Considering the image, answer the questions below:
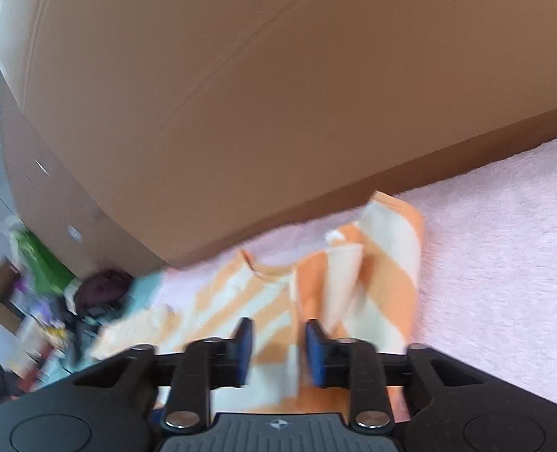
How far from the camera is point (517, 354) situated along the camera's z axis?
103 mm

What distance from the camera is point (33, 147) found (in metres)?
0.52

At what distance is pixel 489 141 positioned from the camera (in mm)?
197

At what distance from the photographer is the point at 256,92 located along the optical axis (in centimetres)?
24.2

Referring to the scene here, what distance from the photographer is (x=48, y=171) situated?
1.848 ft

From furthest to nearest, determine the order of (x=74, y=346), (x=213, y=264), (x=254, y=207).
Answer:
(x=74, y=346) → (x=213, y=264) → (x=254, y=207)

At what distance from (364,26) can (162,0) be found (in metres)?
0.16

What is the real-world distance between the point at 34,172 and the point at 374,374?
0.82m

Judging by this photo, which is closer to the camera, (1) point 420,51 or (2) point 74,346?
(1) point 420,51

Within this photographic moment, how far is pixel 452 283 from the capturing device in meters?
0.16

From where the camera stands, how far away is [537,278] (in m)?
0.12

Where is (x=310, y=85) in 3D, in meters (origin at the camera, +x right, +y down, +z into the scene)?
(0.023, -0.103, 0.221)

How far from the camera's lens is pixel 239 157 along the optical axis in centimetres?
30.1

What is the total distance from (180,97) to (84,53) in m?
0.13

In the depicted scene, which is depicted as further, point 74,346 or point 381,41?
point 74,346

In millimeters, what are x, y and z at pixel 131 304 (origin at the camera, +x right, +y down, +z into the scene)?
(-318, 165, 639)

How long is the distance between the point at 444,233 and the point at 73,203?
69.5 cm

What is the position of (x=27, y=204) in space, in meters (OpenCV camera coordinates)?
(-0.787, -0.083, 0.796)

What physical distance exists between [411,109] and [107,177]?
1.240ft

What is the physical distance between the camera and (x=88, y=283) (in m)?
0.77

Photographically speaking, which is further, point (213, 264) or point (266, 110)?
point (213, 264)

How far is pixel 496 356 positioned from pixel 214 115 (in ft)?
0.89

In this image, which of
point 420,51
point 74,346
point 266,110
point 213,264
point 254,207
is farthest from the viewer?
point 74,346
